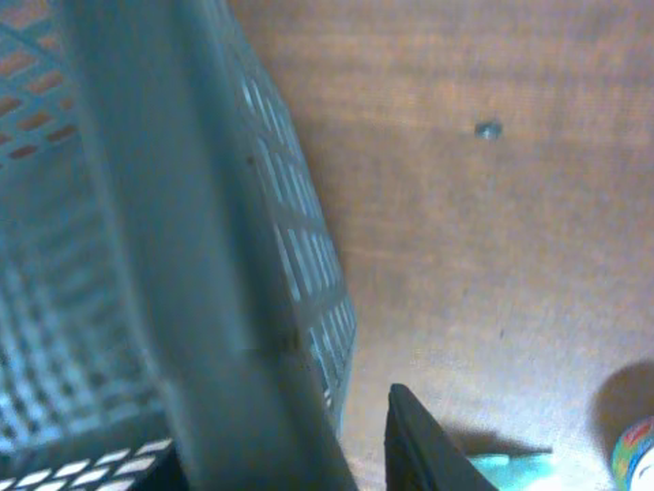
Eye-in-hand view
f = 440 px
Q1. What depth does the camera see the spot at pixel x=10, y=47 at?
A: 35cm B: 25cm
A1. B

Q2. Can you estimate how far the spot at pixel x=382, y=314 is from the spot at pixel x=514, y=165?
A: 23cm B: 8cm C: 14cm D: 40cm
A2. C

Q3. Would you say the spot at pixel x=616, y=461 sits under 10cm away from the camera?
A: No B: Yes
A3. A

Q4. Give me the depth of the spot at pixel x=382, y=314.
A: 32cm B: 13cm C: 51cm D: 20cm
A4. A

